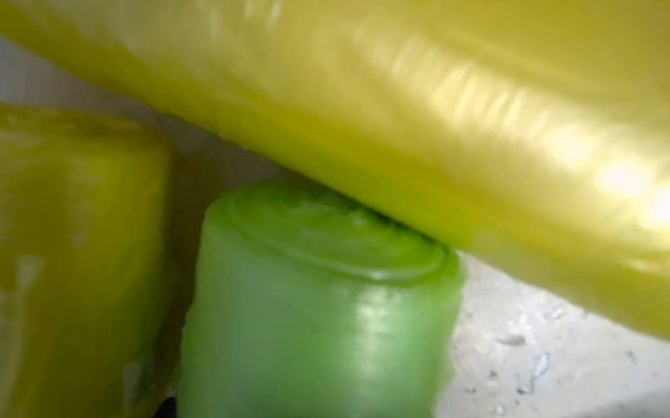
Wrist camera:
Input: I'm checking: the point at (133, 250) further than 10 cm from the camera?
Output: No.
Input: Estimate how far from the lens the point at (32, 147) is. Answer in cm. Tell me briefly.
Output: From where the picture was taken, the point at (32, 147) is about 6.6 cm away.
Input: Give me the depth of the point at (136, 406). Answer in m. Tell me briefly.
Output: The camera is separated from the point at (136, 406) by 0.086 m.
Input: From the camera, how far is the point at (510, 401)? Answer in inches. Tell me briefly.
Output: The point at (510, 401) lies at roughly 4.5 in from the camera.
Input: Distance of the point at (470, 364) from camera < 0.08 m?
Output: No.
